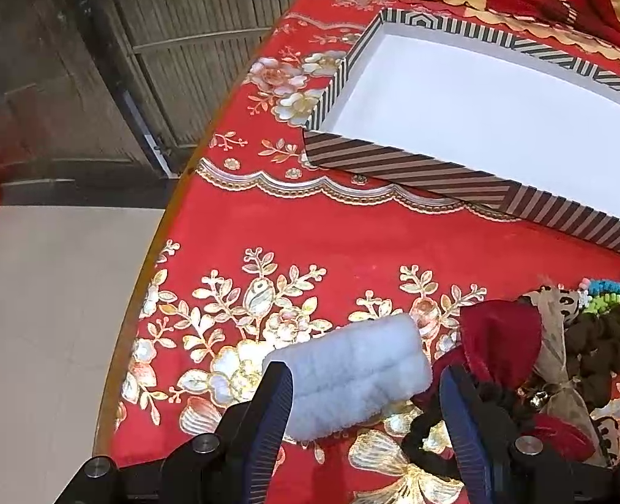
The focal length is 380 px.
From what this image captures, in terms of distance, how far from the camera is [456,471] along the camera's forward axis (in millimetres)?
164

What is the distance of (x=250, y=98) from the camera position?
1.047 feet

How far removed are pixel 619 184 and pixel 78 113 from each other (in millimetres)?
1474

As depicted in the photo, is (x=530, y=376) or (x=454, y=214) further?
(x=454, y=214)

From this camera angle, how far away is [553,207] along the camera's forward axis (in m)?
0.213

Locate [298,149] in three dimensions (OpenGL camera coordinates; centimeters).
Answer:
(-1.1, 8.2, -29.5)

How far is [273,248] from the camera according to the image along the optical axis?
0.252 metres

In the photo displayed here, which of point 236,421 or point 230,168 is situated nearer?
point 236,421

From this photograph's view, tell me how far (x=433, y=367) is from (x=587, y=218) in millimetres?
149

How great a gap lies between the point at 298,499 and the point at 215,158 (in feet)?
0.795

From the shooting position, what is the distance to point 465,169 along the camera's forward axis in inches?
8.73

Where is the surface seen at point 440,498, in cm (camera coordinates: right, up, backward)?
(6.7, -13.3, -16.3)

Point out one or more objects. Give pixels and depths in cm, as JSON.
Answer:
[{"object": "red bow", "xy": [498, 337], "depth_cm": 17.3}, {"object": "fluffy white scrunchie", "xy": [351, 373], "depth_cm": 17.1}, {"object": "striped tray", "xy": [418, 177], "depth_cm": 24.8}]

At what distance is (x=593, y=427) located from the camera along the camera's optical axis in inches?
5.59

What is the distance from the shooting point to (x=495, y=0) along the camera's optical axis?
39.7cm

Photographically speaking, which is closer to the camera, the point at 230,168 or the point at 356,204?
the point at 356,204

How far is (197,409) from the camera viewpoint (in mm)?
205

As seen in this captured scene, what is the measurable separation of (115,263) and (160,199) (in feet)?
0.968
